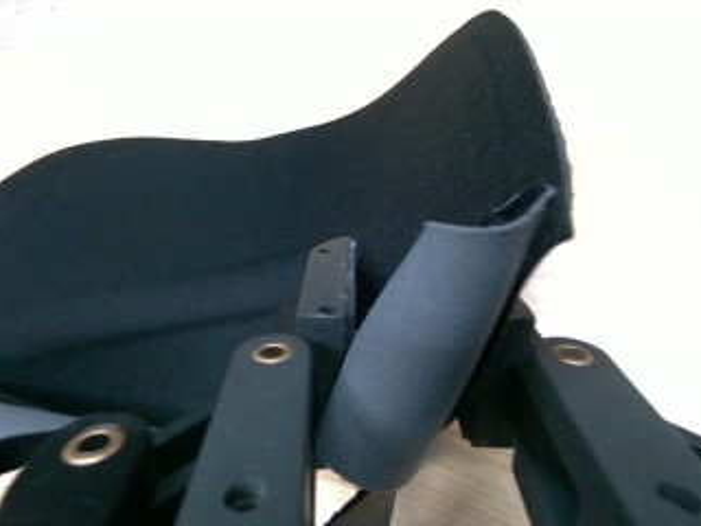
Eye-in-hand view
In camera coordinates, the point at <187, 198> has a depth of 7.8 in.
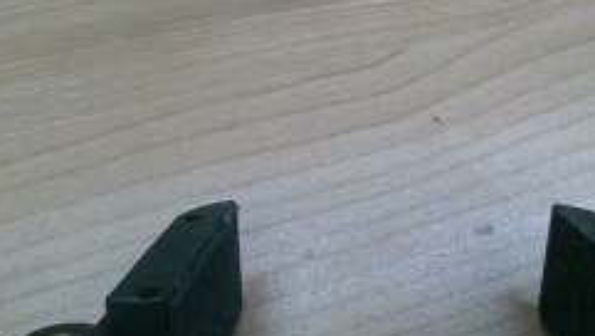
In camera coordinates, the point at <203, 300> has a depth of 2.9 in.
